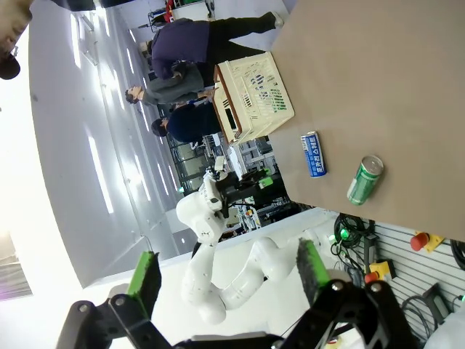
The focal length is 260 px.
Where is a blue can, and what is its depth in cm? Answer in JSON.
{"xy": [310, 142], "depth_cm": 75.3}
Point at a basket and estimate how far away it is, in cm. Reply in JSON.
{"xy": [251, 99], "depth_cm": 84.4}
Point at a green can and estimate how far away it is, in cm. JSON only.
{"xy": [370, 170], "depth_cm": 50.8}
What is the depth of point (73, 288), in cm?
188.8
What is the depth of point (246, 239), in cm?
206.1
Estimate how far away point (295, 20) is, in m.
0.62
